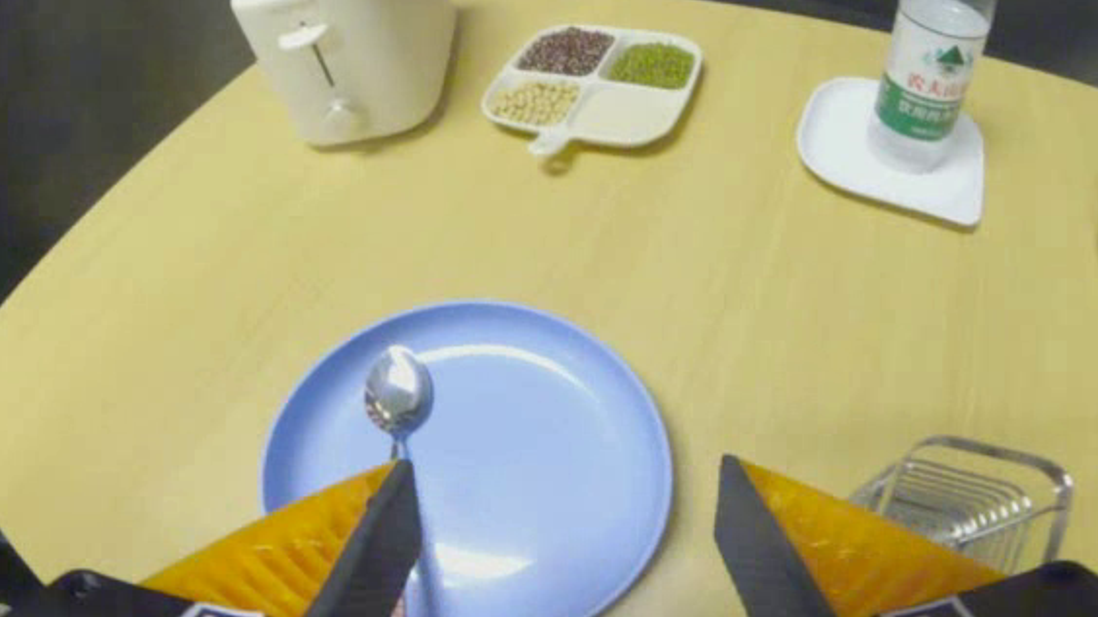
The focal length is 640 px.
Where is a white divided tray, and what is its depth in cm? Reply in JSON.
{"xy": [623, 115], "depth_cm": 47.3}
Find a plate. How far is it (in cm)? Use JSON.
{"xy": [538, 446], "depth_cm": 30.3}
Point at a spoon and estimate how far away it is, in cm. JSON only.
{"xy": [400, 378], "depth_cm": 33.2}
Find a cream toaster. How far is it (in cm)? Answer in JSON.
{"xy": [347, 12], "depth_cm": 40.7}
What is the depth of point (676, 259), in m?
0.386
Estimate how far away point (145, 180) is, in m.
0.531
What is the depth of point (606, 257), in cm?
39.4
